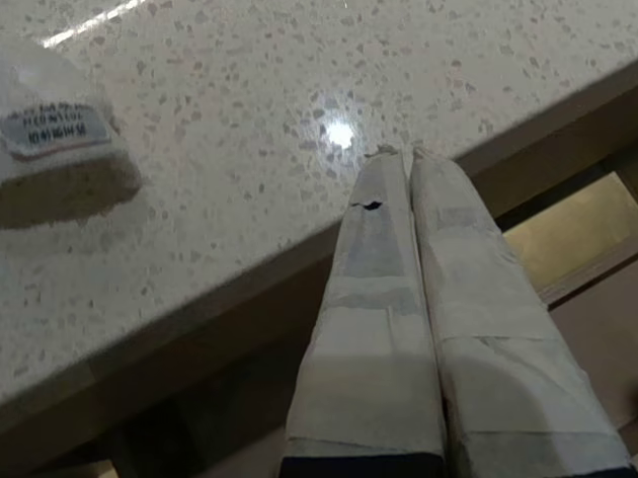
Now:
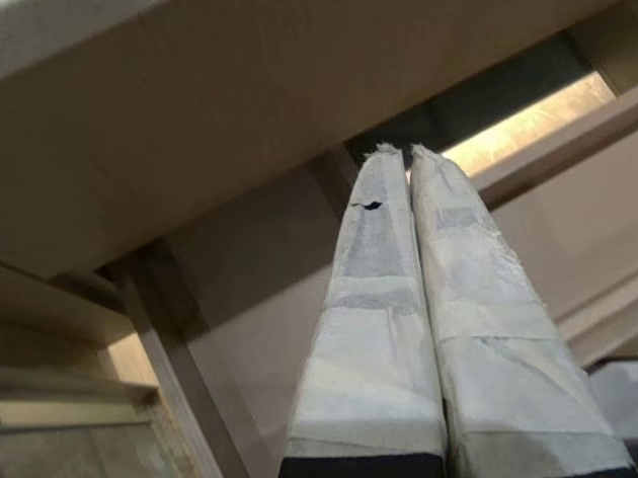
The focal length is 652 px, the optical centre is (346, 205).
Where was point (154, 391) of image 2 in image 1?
out of view
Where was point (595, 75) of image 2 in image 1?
[616, 181]
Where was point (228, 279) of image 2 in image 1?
[225, 414]
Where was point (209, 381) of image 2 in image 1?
out of view
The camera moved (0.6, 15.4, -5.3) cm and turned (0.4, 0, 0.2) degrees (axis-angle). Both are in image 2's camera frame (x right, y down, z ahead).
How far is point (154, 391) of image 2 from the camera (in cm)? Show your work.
Match in image 1: out of view, so can't triangulate
Depth ~ 95.3 cm
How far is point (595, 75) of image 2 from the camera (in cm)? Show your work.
Match in image 1: (616, 181)
Lens distortion: small
Without the rotation = (616, 181) rotated by (-0.4, 0, -0.2) degrees = (616, 185)
Disparity in y = 185 - 75 = 110 px
Pixels from centre = 185 - 205 = -20 px
Depth = (focal length * move down - pixels from centre * move ahead) / disparity = (652 * 15.4 - (-20) * (-5.3)) / 110 = (10040.8 - 106) / 110 = 9934.8 / 110 = 90.3 cm
